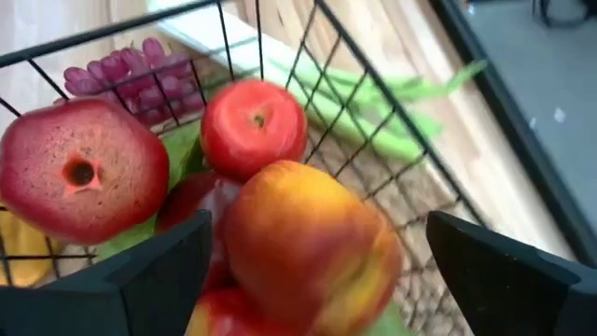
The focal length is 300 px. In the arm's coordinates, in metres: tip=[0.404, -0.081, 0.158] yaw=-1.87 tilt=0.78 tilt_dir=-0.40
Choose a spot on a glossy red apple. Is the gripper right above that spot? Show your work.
Glossy red apple: pixel (254, 126)
Spot straight below the gripper: (320, 227)
Error right in the picture ≈ -0.033 m
Error up in the picture ≈ 0.086 m
Picture right, in the arm's axes = (cos(yaw), sin(yaw)) = (cos(-1.87), sin(-1.87)) = (-0.295, -0.956)
Picture up, in the arm's axes = (-sin(yaw), cos(yaw)) = (0.956, -0.295)
Move = error right × picture right + error up × picture up = -0.033 × (-0.295, -0.956) + 0.086 × (0.956, -0.295) = (0.092, 0.006) m
Target = tip + move = (0.404, -0.081) + (0.092, 0.006) = (0.496, -0.075) m
Distance to move = √(0.092² + 0.006²) = 0.092 m
Lined up (within 0.02 m)? 0.092 ≥ 0.02, so no
